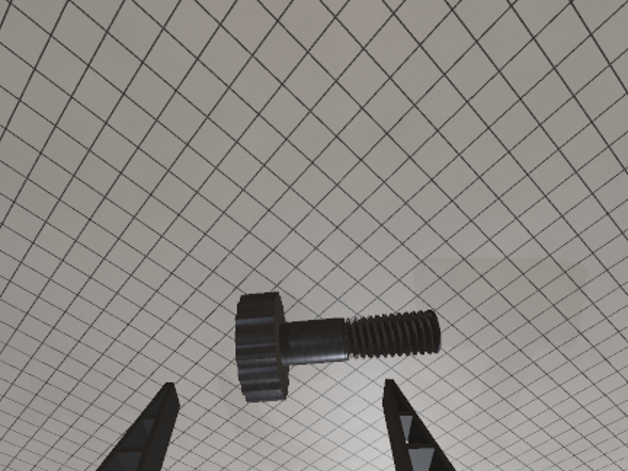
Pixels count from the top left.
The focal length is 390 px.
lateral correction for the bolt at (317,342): Right
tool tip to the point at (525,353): 4.2 inches
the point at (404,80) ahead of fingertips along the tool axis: 1.1 inches
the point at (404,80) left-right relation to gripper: Right
